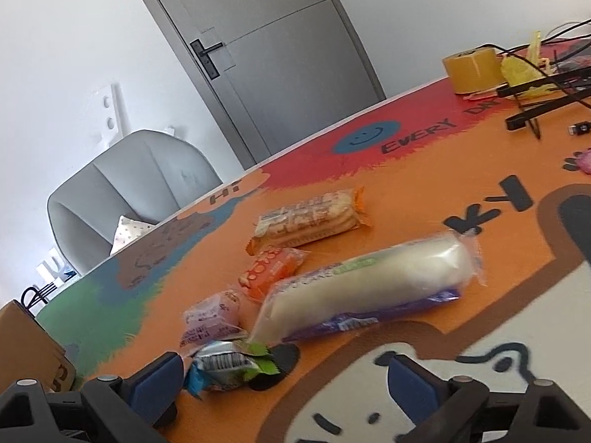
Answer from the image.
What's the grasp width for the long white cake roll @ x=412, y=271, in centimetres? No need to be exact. Somewhere near 3 centimetres.
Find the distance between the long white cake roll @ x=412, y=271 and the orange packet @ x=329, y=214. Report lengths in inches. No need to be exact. Close to 5 inches.
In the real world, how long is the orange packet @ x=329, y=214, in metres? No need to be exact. About 0.09 metres, I think.
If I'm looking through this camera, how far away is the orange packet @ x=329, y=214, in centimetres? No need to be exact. It's roughly 29 centimetres from the lens.
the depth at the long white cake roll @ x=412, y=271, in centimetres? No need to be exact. I'd say 18 centimetres.
